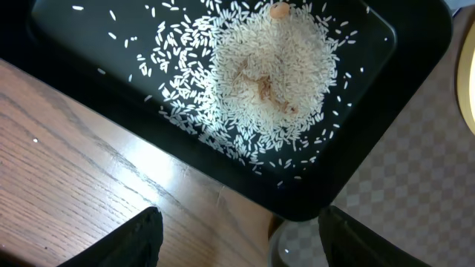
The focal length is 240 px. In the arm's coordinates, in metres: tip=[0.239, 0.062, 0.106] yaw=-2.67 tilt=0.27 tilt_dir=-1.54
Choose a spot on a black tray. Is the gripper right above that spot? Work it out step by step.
Black tray: pixel (414, 23)
Going straight down, the gripper lands at: (222, 145)
Offset right in the picture ≈ 0.145 m
Offset up in the picture ≈ 0.099 m
Picture right, in the arm's axes = (cos(yaw), sin(yaw)) = (cos(-2.67), sin(-2.67)) = (-0.891, -0.454)
Picture up, in the arm's axes = (-sin(yaw), cos(yaw)) = (0.454, -0.891)
Move = offset right × picture right + offset up × picture up = 0.145 × (-0.891, -0.454) + 0.099 × (0.454, -0.891) = (-0.084, -0.154) m
Goal = tip + move = (0.239, 0.062) + (-0.084, -0.154) = (0.155, -0.092) m
Length of the move = √((-0.084)² + (-0.154)²) = 0.175 m
Lined up (within 0.02 m)? 0.175 ≥ 0.02, so no
